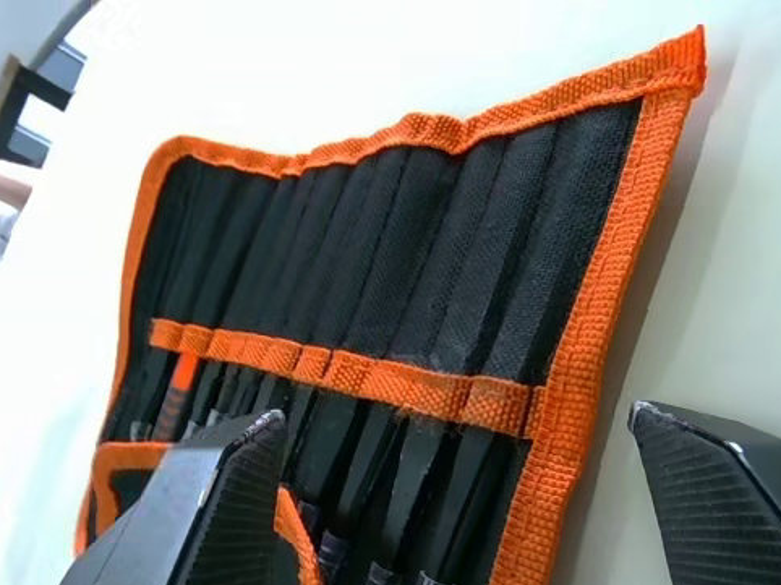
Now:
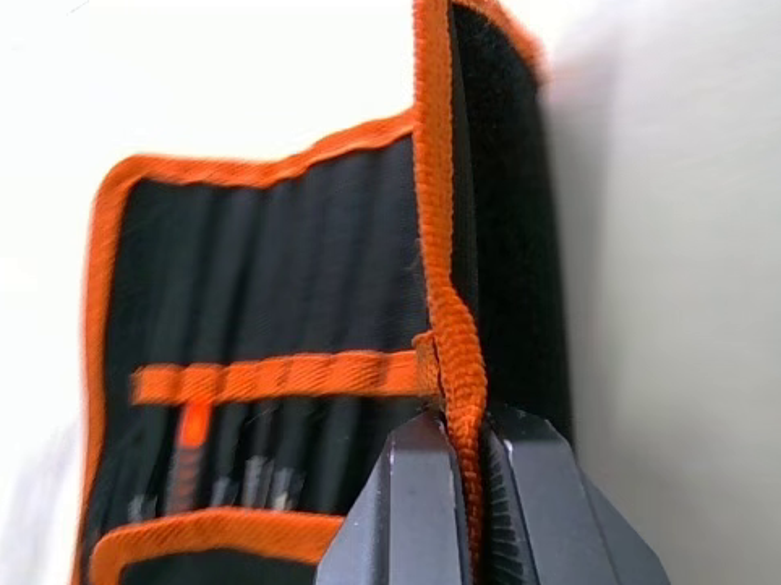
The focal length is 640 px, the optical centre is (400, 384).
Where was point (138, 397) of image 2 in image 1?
[150, 342]
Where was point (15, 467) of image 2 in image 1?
[72, 393]
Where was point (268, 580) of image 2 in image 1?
hidden
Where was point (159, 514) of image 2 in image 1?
[148, 438]
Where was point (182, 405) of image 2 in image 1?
[178, 355]
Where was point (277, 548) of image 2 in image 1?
hidden
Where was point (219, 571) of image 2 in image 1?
hidden
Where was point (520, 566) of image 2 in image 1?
on the gripper
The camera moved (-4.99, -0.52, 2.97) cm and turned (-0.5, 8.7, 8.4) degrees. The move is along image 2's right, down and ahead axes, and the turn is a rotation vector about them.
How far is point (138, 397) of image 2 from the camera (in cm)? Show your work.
Same point in image 1: (150, 342)
Lens distortion: small
Corrected for the turn = (150, 342) rotated by (0.5, -8.7, -8.4) degrees = (26, 380)
Disparity in x = 26 - 138 = -112 px
Pixels from centre = 26 - 400 = -374 px
Depth = (focal length * move right - pixels from centre * move ahead) / disparity = (640 * (-4.99) - (-374) * 2.97) / (-112) = (-3193.6 - (-1110.78)) / (-112) = -2082.82 / (-112) = 18.6 cm
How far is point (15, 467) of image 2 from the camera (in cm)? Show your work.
Same point in image 1: (72, 393)
Lens distortion: small
Corrected for the turn = (72, 393) rotated by (0.5, -8.7, -8.4) degrees = (-57, 448)
Disparity in x = -57 - 15 = -72 px
Pixels from centre = -57 - 400 = -457 px
Depth = (focal length * move right - pixels from centre * move ahead) / disparity = (640 * (-4.99) - (-457) * 2.97) / (-72) = (-3193.6 - (-1357.29)) / (-72) = -1836.31 / (-72) = 25.5 cm
